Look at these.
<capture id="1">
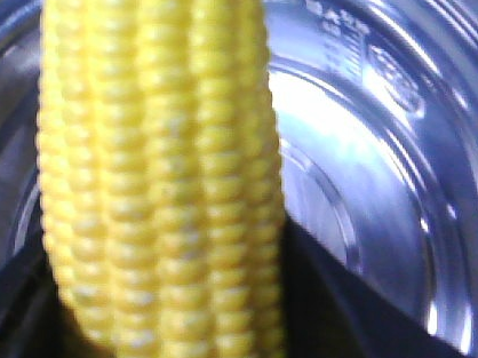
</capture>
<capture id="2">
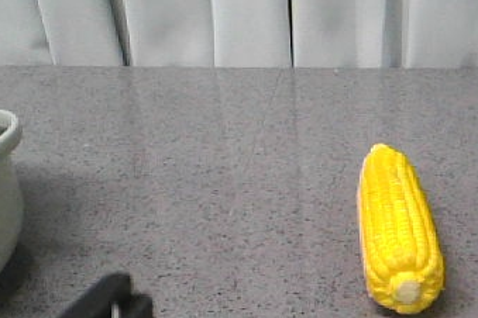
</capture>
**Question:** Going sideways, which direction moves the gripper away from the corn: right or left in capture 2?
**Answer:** left

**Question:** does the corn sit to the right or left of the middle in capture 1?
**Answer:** left

